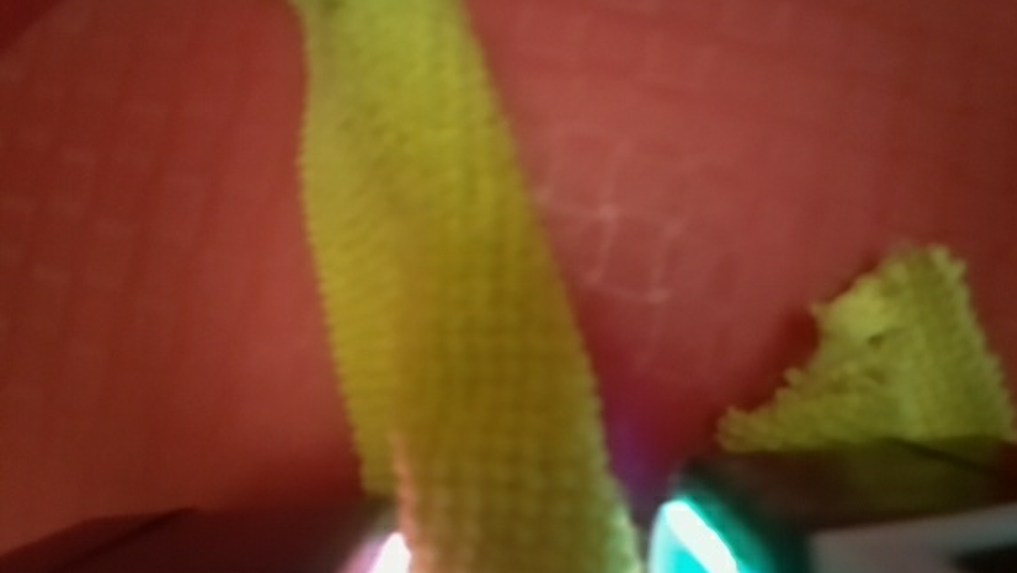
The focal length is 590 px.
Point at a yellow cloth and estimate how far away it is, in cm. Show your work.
Position in the image: (464, 369)
Edges: (340, 374), (570, 313)
Size in pixels = sqrt((570 - 340)^2 + (374 - 313)^2) = 238 px
Actual size ≈ 2.8 cm
Distance = focal length * actual size / size in pixels = 590 * 2.8 / 238 = 6.9 cm
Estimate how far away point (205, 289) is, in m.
0.072
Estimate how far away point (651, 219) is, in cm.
7.3
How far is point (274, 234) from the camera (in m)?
0.072
